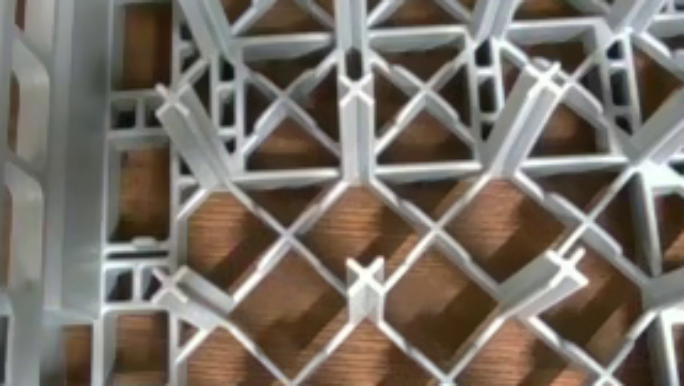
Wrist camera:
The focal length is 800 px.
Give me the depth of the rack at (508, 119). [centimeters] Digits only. 25.4
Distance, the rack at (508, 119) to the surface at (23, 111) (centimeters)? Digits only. 15.7
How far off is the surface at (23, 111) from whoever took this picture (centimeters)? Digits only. 25.8
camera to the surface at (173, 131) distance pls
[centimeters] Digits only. 24.0
